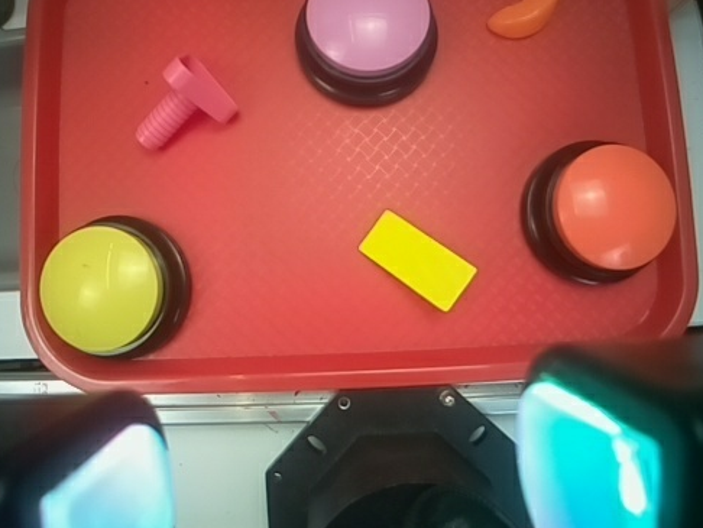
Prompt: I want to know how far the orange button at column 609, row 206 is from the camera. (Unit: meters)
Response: Its depth is about 0.254 m.

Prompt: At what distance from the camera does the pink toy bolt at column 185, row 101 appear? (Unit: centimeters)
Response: I'd estimate 27.0 cm.

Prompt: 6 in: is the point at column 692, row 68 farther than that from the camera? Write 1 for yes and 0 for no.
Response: 1

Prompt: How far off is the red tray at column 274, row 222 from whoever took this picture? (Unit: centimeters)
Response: The depth is 29.1 cm.

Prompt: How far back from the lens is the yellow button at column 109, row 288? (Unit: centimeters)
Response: 25.5 cm.

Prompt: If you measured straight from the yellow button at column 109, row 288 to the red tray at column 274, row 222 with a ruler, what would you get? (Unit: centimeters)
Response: Roughly 9.9 cm in a straight line.

